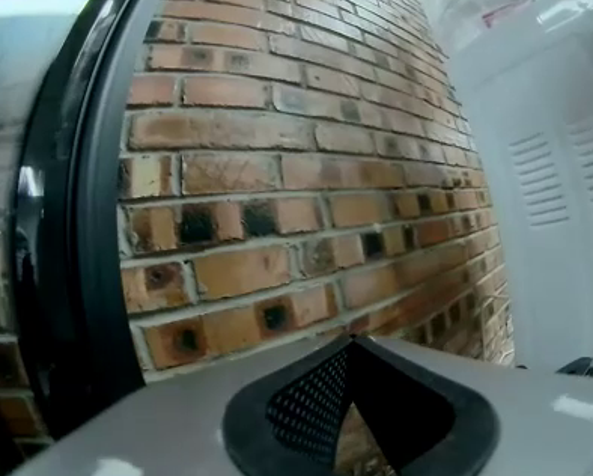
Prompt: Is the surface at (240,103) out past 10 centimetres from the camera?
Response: yes

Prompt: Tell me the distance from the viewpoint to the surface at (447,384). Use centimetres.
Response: about 5.5 centimetres

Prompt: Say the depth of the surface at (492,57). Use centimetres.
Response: about 18.3 centimetres

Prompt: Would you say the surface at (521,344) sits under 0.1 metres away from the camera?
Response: no

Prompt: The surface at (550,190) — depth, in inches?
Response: about 6.5 inches

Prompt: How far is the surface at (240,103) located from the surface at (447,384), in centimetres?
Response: about 35.0 centimetres

